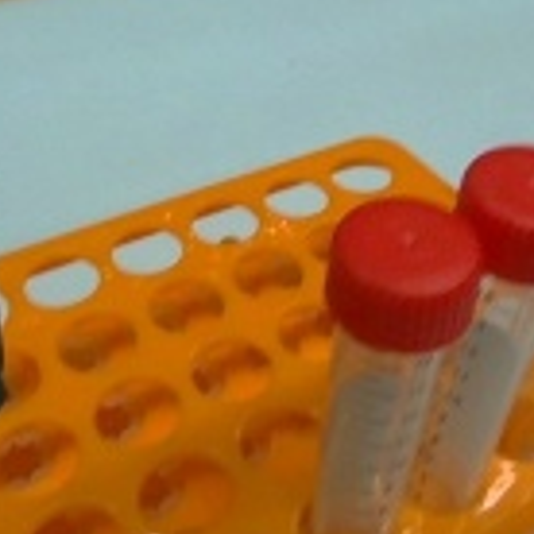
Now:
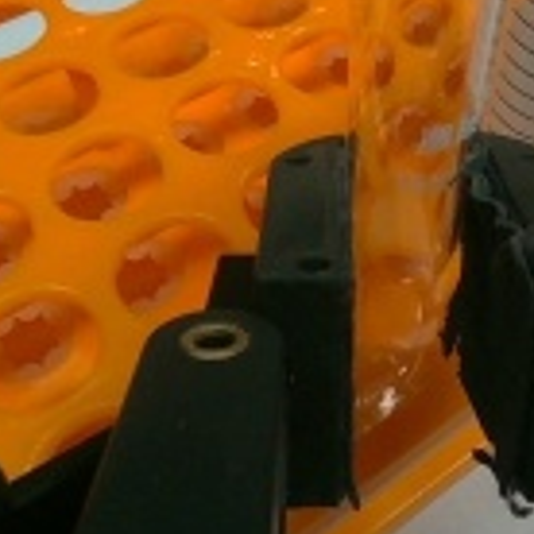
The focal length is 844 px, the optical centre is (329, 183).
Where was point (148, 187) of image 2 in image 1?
[74, 465]
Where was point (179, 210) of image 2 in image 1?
[93, 493]
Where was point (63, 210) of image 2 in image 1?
[0, 484]
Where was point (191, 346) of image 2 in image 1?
on the gripper
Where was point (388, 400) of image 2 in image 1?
out of view
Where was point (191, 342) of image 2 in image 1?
on the gripper
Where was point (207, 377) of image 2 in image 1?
on the gripper
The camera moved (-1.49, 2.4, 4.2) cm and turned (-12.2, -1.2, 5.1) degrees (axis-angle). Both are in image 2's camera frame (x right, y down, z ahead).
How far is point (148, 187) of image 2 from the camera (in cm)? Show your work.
In image 1: (74, 465)
Lens distortion: small
Corrected for the turn = (74, 465) rotated by (12.2, 1.2, -5.1) degrees = (122, 294)
Disparity in y = 294 - 187 = 107 px
Pixels from centre = 294 - 183 = 111 px
Depth = (focal length × move down - pixels from centre × move ahead) / disparity = (844 × 2.4 - 111 × 4.2) / 107 = (2025.6 - 466.2) / 107 = 1559.4 / 107 = 14.6 cm
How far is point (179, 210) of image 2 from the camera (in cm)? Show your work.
In image 1: (93, 493)
Lens distortion: small
Corrected for the turn = (93, 493) rotated by (12.2, 1.2, -5.1) degrees = (143, 318)
Disparity in y = 318 - 210 = 108 px
Pixels from centre = 318 - 183 = 135 px
Depth = (focal length × move down - pixels from centre × move ahead) / disparity = (844 × 2.4 - 135 × 4.2) / 108 = (2025.6 - 567) / 108 = 1458.6 / 108 = 13.5 cm
